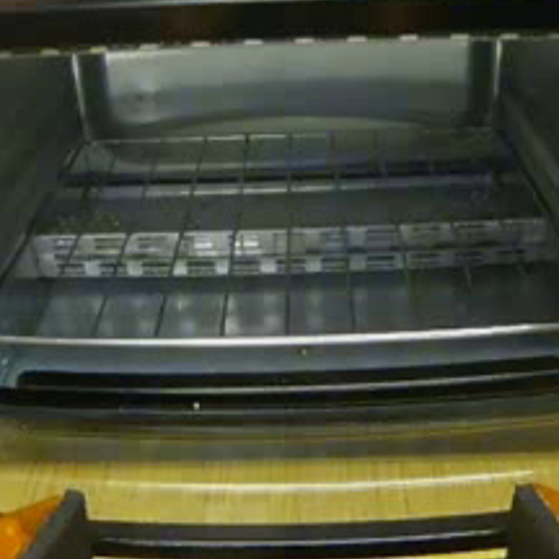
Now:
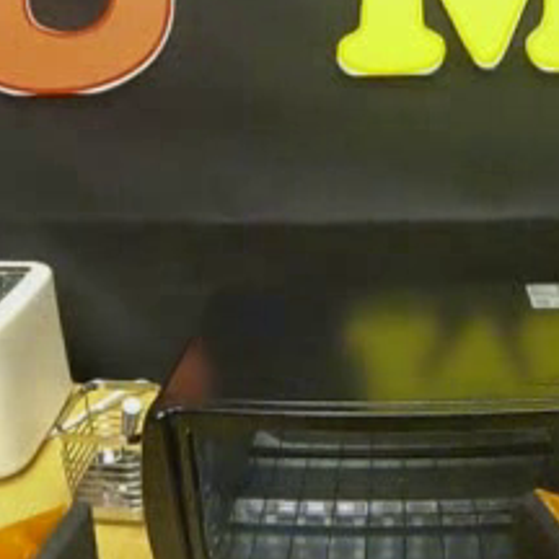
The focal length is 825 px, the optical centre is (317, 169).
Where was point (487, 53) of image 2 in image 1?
out of view
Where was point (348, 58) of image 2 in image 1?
out of view
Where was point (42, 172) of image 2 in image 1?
out of view
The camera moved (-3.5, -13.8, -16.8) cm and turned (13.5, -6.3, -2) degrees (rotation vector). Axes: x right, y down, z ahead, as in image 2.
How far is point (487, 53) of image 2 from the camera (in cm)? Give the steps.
Match in image 1: out of view, so can't triangulate
Estimated depth ~ 79.5 cm
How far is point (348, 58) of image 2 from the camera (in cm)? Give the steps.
Match in image 1: out of view, so can't triangulate
Estimated depth ~ 80.0 cm
